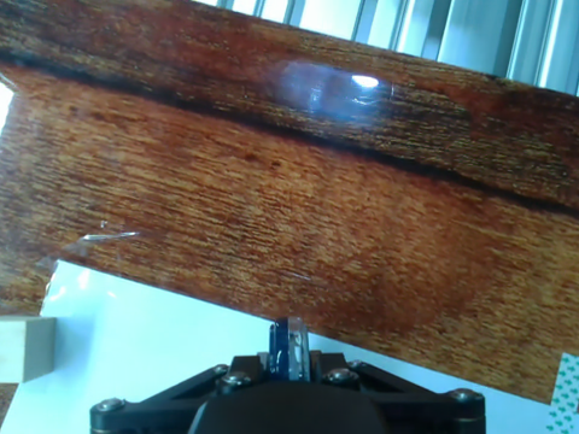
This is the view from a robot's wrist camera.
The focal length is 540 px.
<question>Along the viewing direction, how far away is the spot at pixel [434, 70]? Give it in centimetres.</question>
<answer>29.8 centimetres from the camera.</answer>
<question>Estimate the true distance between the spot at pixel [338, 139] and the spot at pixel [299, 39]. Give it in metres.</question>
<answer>That's roughly 0.061 metres.</answer>
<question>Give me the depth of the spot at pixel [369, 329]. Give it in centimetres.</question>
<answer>Approximately 28.5 centimetres.</answer>
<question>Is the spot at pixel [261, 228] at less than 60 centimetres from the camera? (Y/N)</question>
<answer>Y</answer>
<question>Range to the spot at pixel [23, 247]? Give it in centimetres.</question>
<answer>Around 30.2 centimetres.</answer>
